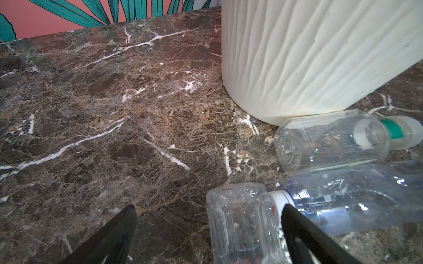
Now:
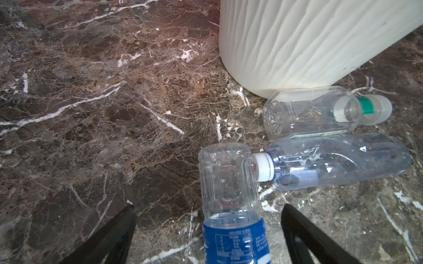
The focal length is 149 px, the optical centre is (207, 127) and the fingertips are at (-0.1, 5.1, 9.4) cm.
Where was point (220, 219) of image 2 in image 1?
out of view
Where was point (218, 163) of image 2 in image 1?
[230, 207]
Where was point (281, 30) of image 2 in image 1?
[288, 59]
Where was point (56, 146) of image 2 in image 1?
[53, 190]
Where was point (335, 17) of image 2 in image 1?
[349, 43]
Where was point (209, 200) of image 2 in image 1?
[221, 253]
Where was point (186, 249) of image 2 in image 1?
out of view
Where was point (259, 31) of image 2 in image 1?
[264, 61]
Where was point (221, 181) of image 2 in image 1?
[234, 226]
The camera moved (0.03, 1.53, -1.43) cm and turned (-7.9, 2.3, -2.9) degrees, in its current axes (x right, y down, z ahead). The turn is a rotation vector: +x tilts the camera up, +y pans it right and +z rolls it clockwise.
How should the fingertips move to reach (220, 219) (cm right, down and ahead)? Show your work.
Match in image 1: out of view, so can't triangulate
Depth ≈ 13.5 cm
Right of the camera ≈ 1.2 cm
Down from the camera ≈ 7.9 cm
Offset = (right, down, depth) - fingertips = (1.2, 7.9, 13.5) - (-0.1, 5.1, 9.4) = (1.3, 2.8, 4.1) cm
Between the fingers? no
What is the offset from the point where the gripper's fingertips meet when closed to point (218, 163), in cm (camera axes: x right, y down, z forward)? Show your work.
Match in image 1: (230, 207)
Lens distortion: small
Corrected for the turn = (230, 207) rotated by (7.9, -2.3, 2.9) degrees = (219, 183)
Disparity in y = 183 - 163 = 20 px
Pixels from centre = 183 - 127 = 56 px
Depth = (focal length × move down - pixels from centre × move ahead) / disparity = (149 × 1.53 - 56 × (-1.43)) / 20 = (227.97 - (-80.08)) / 20 = 308.05 / 20 = 15.4 cm
Right of the camera ≈ 1.2 cm
Down from the camera ≈ 3.5 cm
Offset = (right, down, depth) - fingertips = (1.2, 3.5, 15.4) - (-0.1, 5.1, 9.4) = (1.3, -1.6, 6.0) cm
Between the fingers? no
